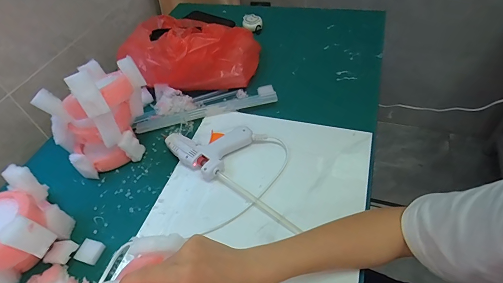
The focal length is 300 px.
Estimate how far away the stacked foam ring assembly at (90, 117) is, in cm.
49.4
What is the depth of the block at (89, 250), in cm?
42.2
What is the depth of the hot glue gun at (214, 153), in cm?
51.3
